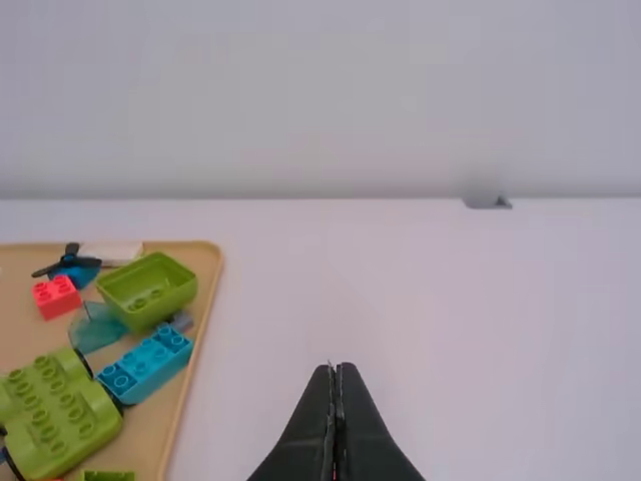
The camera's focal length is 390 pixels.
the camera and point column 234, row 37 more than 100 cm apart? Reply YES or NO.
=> NO.
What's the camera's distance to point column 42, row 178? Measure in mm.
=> 554 mm.
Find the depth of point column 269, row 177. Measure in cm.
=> 56.9 cm.
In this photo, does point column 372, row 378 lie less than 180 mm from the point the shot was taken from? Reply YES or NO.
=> NO.
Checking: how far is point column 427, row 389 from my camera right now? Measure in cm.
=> 30.2 cm.
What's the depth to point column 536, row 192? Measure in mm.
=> 604 mm.
